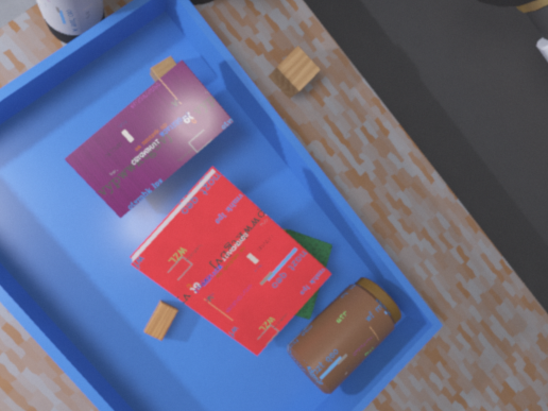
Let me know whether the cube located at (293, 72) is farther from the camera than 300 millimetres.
yes

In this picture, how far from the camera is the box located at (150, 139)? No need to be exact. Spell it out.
five hundred ninety-seven millimetres

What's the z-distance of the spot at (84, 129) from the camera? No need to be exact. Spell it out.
six hundred fifty-eight millimetres

